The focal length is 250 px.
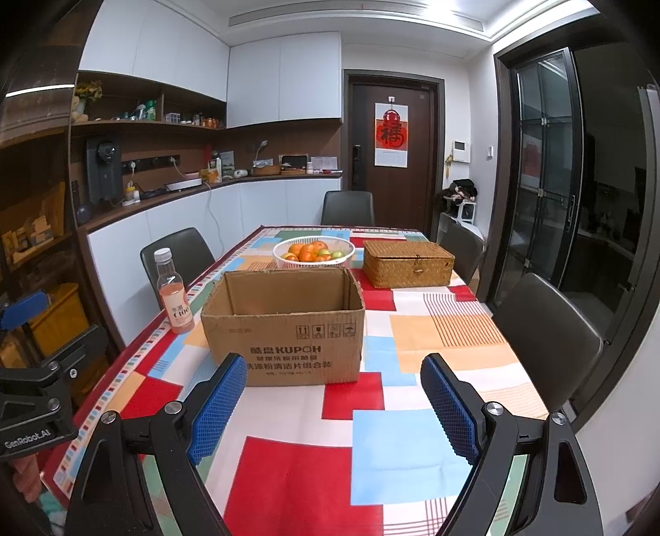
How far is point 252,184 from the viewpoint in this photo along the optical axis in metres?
2.04

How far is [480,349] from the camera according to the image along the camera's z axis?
465 millimetres

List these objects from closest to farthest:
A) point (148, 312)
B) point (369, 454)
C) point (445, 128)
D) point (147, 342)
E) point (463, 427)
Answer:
1. point (463, 427)
2. point (369, 454)
3. point (147, 342)
4. point (148, 312)
5. point (445, 128)

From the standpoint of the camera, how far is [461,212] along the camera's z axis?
6.606 feet

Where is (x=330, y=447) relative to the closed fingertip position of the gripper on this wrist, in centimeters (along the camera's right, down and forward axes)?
(-0.6, 18.9, 16.9)

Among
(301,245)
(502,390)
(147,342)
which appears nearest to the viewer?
(502,390)

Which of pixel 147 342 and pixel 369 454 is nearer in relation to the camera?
pixel 369 454

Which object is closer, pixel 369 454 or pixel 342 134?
pixel 369 454

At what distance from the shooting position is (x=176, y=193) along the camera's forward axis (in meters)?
1.26

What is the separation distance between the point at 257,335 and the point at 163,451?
29.4cm

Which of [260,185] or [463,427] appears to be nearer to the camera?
[463,427]

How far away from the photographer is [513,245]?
5.290ft

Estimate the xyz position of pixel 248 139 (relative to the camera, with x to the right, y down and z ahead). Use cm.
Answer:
(-83.3, -141.4, 210.0)

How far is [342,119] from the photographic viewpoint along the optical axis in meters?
1.90

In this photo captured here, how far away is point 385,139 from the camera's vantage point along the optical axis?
221.1 centimetres

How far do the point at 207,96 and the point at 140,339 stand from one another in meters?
1.94

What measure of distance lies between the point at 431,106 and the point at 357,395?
107.30 inches

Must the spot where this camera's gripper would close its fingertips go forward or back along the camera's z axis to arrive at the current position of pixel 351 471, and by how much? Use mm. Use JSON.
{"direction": "forward", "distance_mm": 134}

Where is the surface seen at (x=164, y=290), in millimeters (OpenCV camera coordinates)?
(-366, 15, 463)

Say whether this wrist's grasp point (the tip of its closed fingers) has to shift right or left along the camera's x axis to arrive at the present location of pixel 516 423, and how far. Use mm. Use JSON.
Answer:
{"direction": "right", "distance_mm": 60}

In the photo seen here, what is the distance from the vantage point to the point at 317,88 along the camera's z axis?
1.63 m

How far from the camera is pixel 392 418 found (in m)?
0.34

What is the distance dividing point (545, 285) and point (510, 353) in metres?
0.25

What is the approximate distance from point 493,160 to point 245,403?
2.25 meters

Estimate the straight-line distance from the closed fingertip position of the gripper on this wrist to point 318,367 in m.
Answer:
0.27

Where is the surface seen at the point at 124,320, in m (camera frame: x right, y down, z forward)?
(-0.973, 0.172, 0.877)

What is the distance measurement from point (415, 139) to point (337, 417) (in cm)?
261.0
